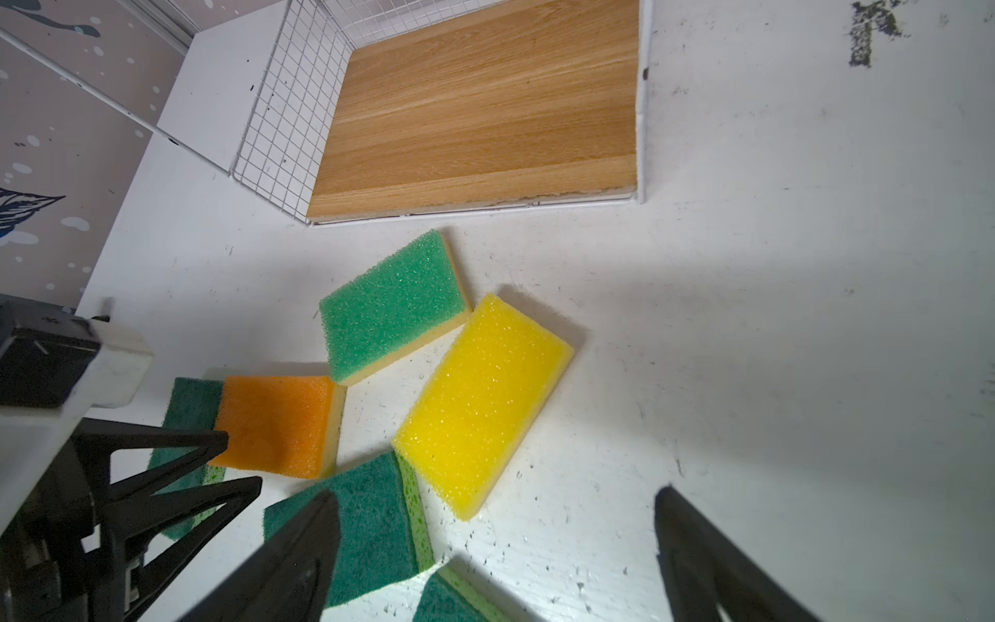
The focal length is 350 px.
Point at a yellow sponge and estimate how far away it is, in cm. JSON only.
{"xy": [488, 387], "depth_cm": 21.7}
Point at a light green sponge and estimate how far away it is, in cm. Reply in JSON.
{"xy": [402, 305], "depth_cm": 25.8}
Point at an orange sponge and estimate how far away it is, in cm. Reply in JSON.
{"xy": [278, 413], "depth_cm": 27.3}
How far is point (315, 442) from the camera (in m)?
0.25
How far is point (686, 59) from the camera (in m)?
0.25
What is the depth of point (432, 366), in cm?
25.8
